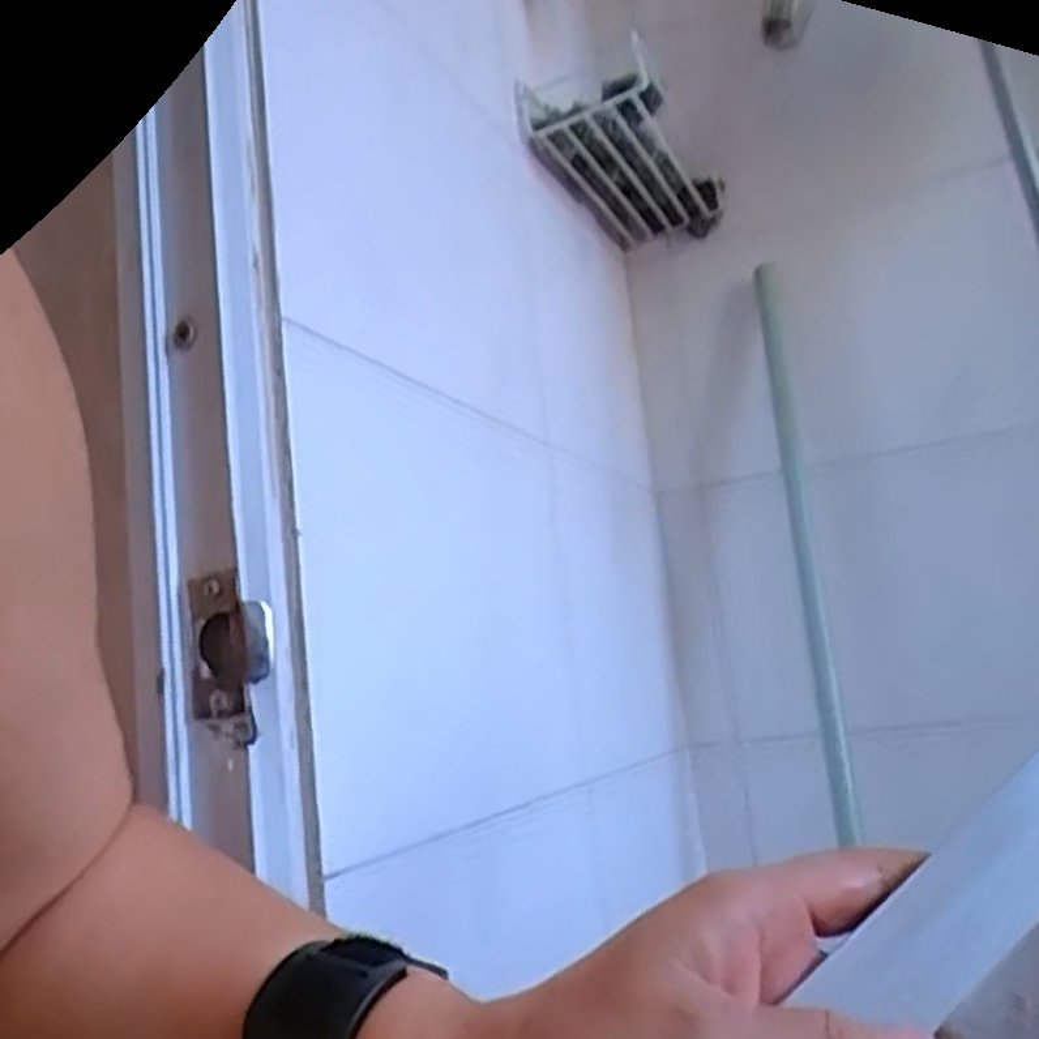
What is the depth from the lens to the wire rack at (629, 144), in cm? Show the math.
Edge pixels: (517, 82), (716, 225)
True size across the line of sight ~ 23.7 cm
Apparent size = sqrt((716 - 517)**2 + (225 - 82)**2) = 245 px
Focal length ~ 1010 px
Depth = focal length * true size / apparent size = 1010 * 23.7 / 245 = 97.7 cm
